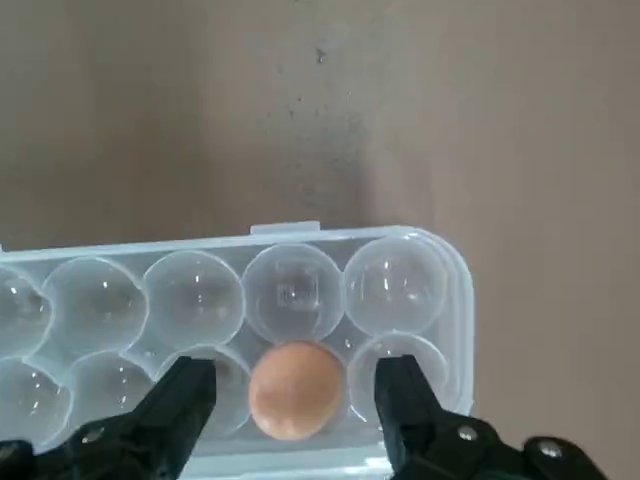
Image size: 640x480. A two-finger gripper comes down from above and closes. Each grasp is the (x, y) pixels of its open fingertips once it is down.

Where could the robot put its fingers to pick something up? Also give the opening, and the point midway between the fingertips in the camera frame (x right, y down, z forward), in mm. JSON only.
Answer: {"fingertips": [[252, 329], [336, 428]], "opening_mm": 65, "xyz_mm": [-14, 66, 186]}

